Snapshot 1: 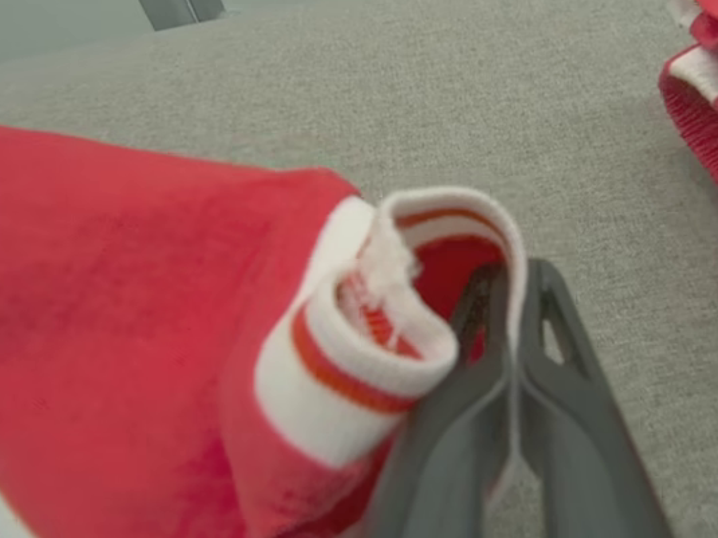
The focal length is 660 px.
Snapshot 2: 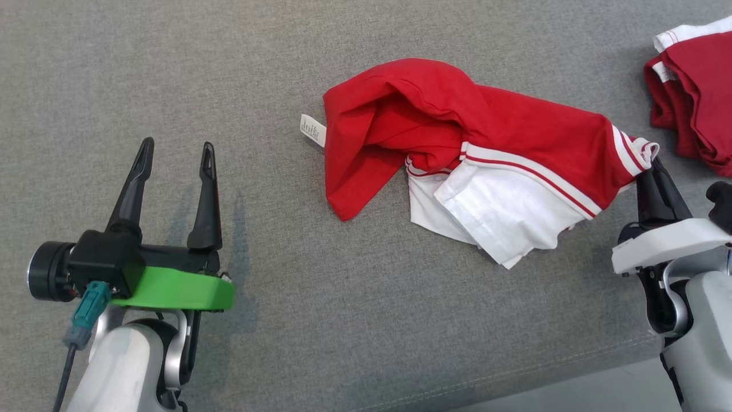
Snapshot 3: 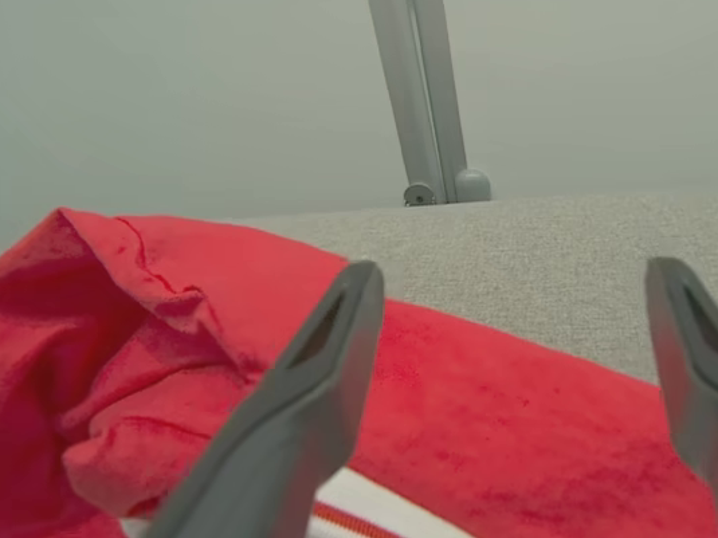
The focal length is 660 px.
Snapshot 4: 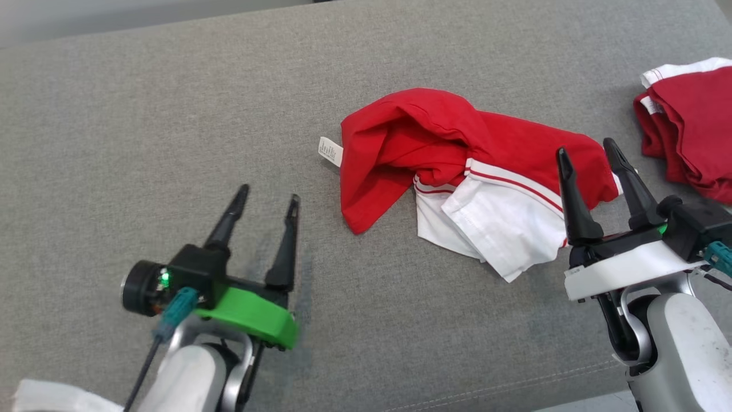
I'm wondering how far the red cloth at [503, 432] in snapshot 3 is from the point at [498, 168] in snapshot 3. about 58.4 centimeters
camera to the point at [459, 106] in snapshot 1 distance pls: about 24.1 centimeters
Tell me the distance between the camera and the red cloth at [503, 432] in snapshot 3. about 17.8 centimeters
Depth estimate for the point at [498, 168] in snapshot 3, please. about 72.8 centimeters
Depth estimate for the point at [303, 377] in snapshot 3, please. about 8.7 centimeters
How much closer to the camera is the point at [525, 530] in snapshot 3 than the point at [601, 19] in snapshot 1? 10.3 centimeters
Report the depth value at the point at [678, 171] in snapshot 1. about 19.1 centimeters
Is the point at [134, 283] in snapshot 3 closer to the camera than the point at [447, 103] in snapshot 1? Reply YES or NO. YES
